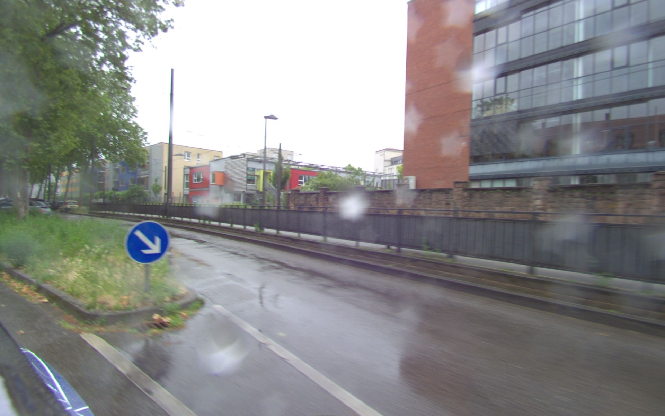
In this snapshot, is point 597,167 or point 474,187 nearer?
point 474,187

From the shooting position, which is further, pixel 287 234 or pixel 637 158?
pixel 637 158

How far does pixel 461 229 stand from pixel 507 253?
910mm

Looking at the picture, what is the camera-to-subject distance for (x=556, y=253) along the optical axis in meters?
5.33

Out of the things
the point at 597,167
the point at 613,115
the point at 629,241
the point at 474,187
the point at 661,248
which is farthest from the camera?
the point at 613,115

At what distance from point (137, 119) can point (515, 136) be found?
41.9 metres

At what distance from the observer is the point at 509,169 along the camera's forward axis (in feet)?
71.9

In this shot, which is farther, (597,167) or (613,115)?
(613,115)

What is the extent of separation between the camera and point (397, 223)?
26.1 ft

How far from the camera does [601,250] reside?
483 cm

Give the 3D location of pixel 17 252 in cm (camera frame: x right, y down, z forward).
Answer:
(-587, 85, 654)

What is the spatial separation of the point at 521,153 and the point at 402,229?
2237 centimetres

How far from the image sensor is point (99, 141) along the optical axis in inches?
1698

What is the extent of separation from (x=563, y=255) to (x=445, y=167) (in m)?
20.8

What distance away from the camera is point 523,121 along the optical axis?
75.9 ft

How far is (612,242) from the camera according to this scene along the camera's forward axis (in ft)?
15.6

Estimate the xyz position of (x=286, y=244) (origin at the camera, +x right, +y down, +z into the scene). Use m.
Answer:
(-1.15, 1.05, 9.77)

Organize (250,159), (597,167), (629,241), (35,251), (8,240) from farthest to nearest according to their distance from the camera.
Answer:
(250,159), (597,167), (8,240), (35,251), (629,241)

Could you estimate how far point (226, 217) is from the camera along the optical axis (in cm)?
1700

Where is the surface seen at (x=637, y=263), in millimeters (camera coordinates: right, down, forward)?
(4135, 732, 4612)

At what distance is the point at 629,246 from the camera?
468 cm

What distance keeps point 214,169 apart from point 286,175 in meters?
18.2

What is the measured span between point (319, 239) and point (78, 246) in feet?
18.4
